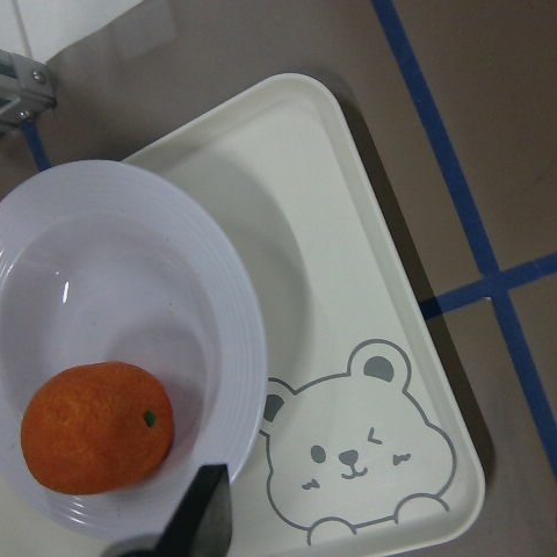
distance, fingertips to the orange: 18.7 centimeters.
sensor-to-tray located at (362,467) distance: 30.1 centimeters.
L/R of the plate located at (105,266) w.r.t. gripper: Left.
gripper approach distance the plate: 18.4 centimeters.
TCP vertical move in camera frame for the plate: Up.
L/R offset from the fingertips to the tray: 0.6 centimeters to the left.
